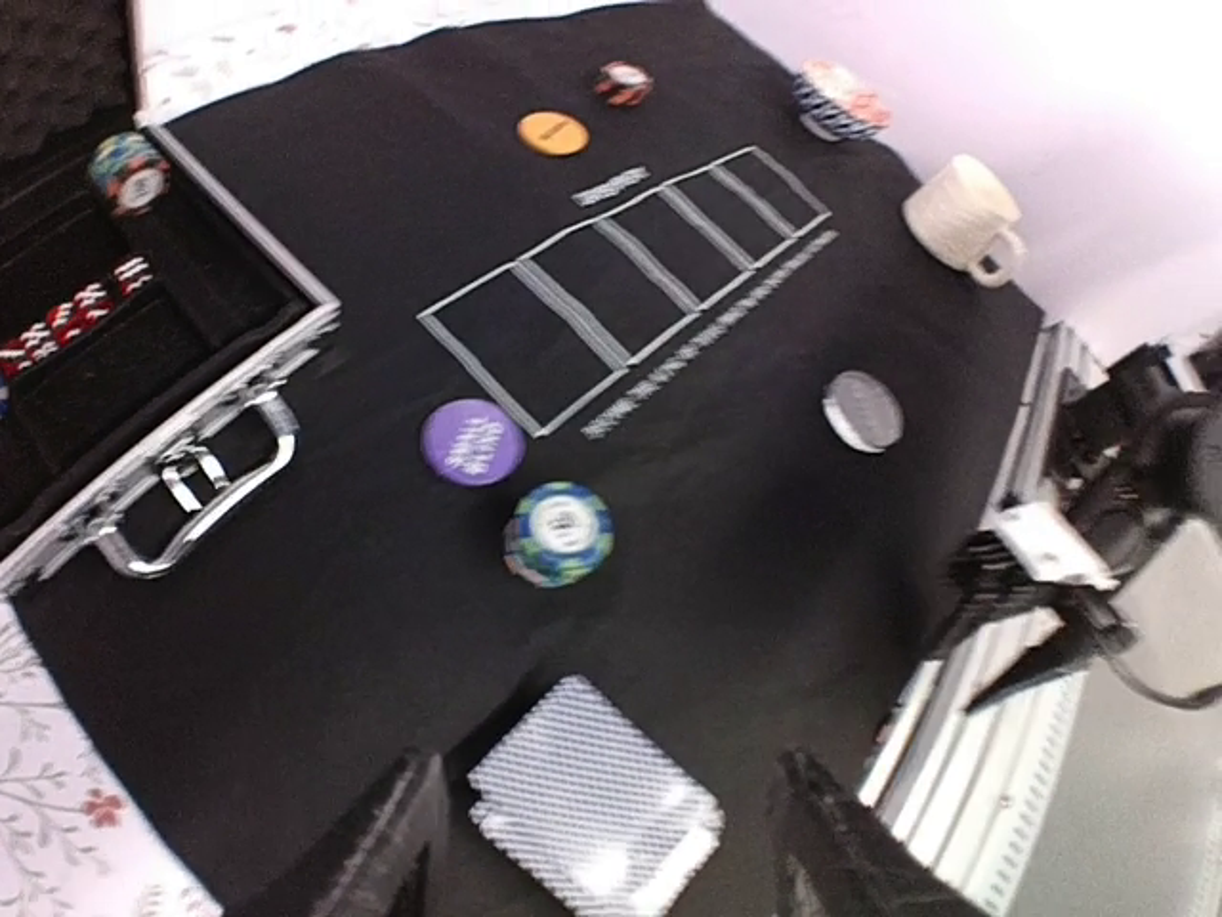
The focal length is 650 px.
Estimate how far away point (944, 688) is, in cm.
35.4
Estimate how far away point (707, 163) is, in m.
0.507
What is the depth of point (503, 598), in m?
0.288
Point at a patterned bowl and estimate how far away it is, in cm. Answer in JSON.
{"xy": [837, 109], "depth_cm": 56.9}
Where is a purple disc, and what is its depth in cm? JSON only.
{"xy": [472, 444], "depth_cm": 31.5}
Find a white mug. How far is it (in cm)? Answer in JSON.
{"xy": [961, 211], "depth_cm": 54.5}
